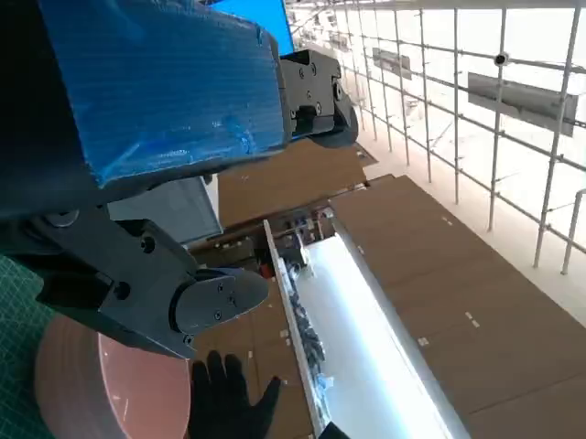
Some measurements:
What is the true 3D distance from the surface at (25, 336) to the surface at (434, 144), in m?
3.92
Estimate how far the surface at (69, 345) lies from the surface at (424, 324) in the physical scene. In m, please.
2.25
I'd like the distance from the camera to the surface at (25, 336). In m, please.
0.33
is the surface at (69, 345) further away than 0.21 meters from cam
yep
what depth is the surface at (488, 411) at
In m, please.
1.76
From this vantage point, how far off is the surface at (424, 324), in m?
2.24
Which is nearest the camera out of the surface at (434, 144) and the surface at (515, 121)?
surface at (515, 121)
Now find how far the surface at (322, 319) is from the surface at (488, 411). In m, please.
1.31
